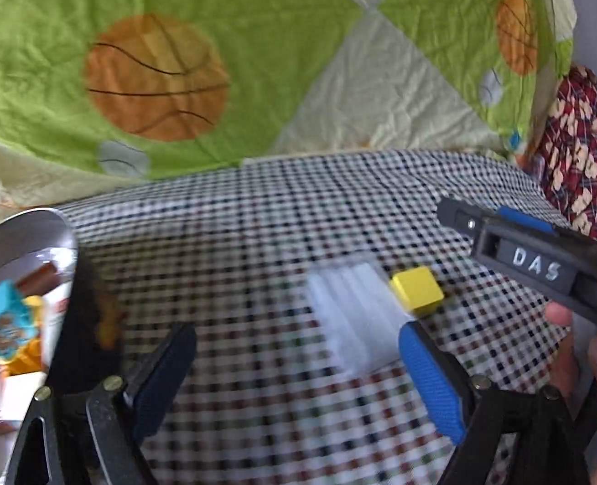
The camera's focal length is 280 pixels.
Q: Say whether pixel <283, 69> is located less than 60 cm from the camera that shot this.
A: Yep.
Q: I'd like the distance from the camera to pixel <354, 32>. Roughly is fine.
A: 25 cm or so.
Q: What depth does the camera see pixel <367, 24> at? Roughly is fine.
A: It's roughly 25 cm from the lens.
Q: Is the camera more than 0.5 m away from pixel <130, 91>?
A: Nope.
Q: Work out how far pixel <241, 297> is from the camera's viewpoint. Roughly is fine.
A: That's 20 cm.
